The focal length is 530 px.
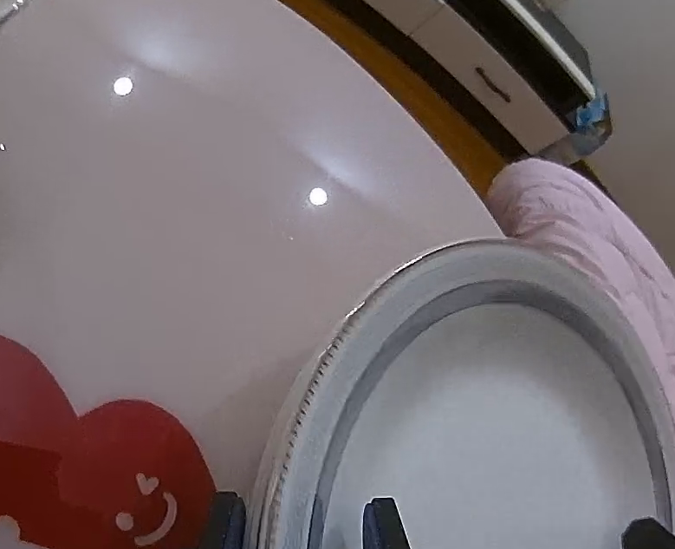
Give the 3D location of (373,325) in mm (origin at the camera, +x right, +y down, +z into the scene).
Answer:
(8, 11, 122)

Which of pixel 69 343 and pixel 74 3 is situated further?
pixel 74 3

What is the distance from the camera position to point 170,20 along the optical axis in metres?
0.216

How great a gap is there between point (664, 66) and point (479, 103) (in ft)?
2.480

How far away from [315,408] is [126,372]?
70mm

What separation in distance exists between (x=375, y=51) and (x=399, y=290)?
1.681 m

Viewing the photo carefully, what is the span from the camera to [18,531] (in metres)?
0.113

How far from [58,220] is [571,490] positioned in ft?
0.615

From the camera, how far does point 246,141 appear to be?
20.9cm

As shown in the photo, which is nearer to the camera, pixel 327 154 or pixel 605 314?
pixel 605 314

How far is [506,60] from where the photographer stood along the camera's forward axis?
1630 mm

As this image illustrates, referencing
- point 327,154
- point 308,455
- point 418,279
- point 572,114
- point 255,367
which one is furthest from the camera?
point 572,114

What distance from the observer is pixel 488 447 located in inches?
5.90

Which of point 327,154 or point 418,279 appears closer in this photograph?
point 418,279

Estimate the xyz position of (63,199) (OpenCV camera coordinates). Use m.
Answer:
(-0.085, -0.026, 0.158)

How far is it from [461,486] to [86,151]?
0.158 m

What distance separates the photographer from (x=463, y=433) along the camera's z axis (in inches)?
5.73

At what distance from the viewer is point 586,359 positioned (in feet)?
0.576

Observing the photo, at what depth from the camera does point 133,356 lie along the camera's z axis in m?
0.151

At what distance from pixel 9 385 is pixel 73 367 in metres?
0.019

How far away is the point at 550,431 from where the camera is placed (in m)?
0.165

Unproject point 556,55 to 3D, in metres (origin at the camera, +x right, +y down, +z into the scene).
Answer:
(0.705, -0.732, 1.599)

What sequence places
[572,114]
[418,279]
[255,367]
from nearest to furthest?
[418,279] < [255,367] < [572,114]
